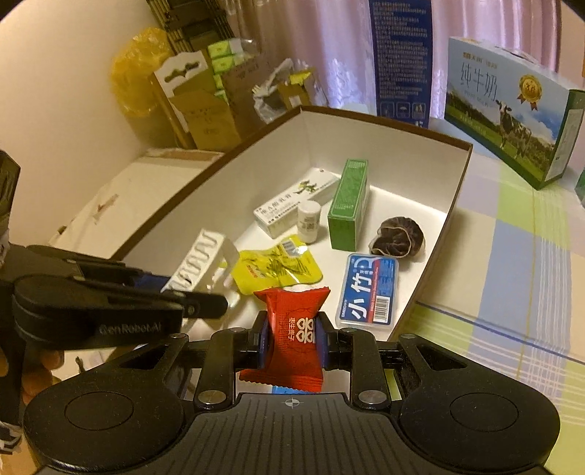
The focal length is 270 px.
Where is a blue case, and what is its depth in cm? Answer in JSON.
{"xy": [369, 292], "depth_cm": 25.3}
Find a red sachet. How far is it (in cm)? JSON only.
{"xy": [294, 335], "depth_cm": 12.7}
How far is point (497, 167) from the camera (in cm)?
37.4
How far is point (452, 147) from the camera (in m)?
0.258
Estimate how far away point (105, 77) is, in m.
0.939
